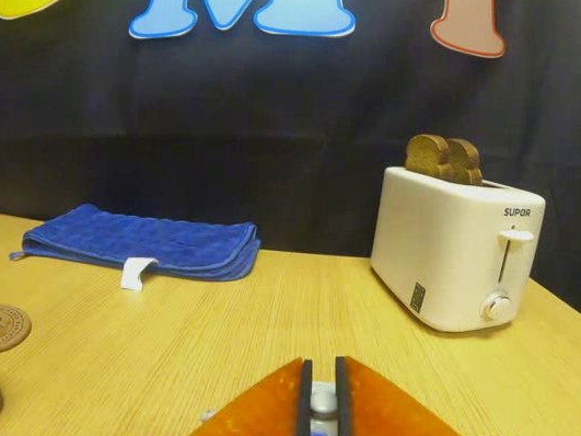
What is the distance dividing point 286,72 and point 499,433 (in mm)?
528

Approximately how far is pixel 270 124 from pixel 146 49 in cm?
24.5

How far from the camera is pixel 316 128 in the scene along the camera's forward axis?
494 mm

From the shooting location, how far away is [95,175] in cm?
52.5

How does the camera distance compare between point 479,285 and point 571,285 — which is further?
point 571,285

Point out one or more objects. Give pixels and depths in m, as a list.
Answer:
- lid knob (324,403): 0.102 m
- blue cloth (142,244): 0.450 m
- toaster (457,250): 0.287 m

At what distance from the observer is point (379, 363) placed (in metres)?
0.264

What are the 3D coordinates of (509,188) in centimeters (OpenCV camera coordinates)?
(22.3, -3.4, 30.5)

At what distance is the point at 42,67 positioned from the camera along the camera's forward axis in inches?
17.29

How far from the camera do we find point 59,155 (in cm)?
50.5

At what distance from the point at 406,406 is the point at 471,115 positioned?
53.0 centimetres

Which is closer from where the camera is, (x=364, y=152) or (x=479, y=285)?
(x=479, y=285)

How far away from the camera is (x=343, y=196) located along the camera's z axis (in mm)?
531

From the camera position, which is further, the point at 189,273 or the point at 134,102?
the point at 134,102

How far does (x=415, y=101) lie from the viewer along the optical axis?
0.479 meters

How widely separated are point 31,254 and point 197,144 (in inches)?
12.72

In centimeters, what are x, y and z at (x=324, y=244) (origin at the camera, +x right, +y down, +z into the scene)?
(5.4, 4.9, 55.9)

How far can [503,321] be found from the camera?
0.991ft
